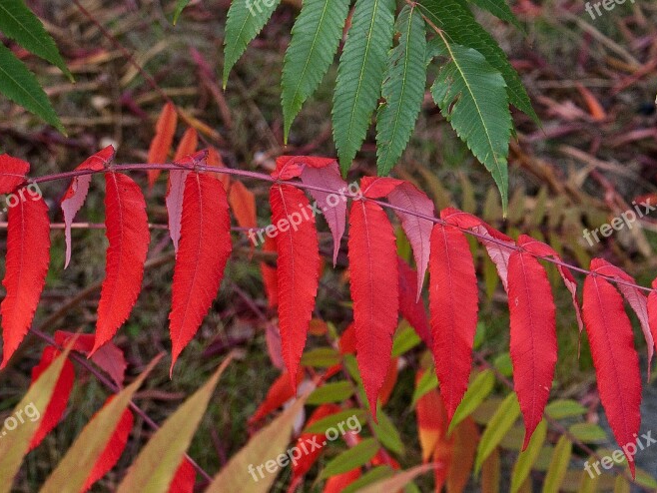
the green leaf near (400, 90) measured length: 0.081 metres
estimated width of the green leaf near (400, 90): 0.020 metres
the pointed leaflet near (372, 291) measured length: 0.096 metres
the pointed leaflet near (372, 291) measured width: 0.020 metres
